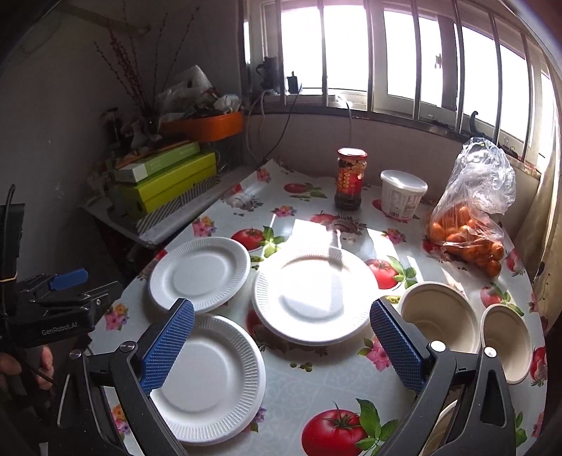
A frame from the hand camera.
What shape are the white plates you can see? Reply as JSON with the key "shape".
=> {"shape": "round"}
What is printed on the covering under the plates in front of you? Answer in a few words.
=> Tomatoes, leaves and flowers
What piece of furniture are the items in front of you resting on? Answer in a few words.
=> A table by a window
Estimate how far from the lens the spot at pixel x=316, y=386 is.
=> 19.6 centimeters
